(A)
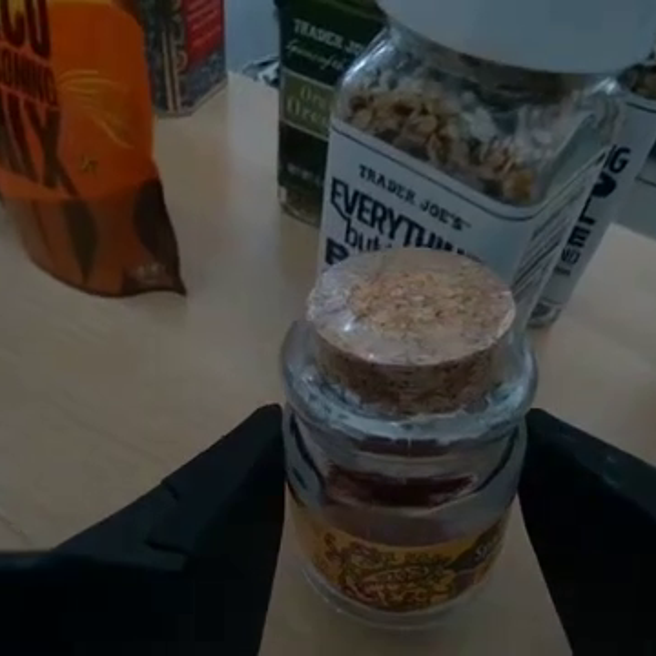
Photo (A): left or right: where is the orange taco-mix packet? left
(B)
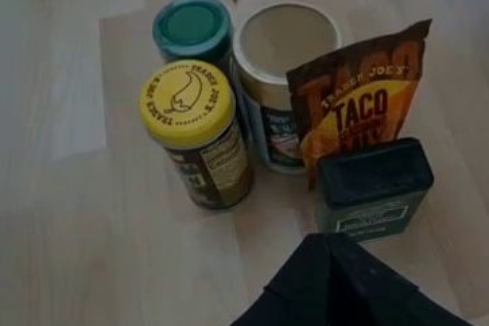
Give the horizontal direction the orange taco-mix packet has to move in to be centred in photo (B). left
